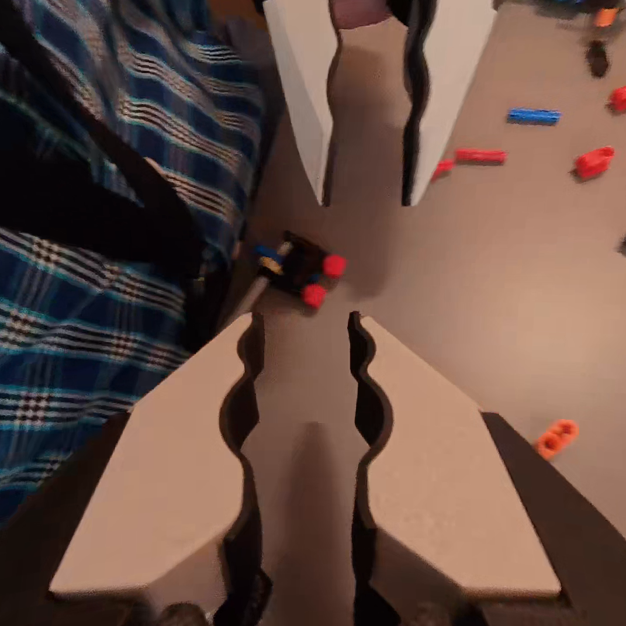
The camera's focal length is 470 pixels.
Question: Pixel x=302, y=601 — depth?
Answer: 149 mm

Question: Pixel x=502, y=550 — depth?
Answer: 65 mm

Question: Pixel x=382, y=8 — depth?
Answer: 215 mm

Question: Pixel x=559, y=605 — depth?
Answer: 58 mm

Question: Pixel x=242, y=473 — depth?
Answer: 76 mm

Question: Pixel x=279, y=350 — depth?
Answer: 199 mm

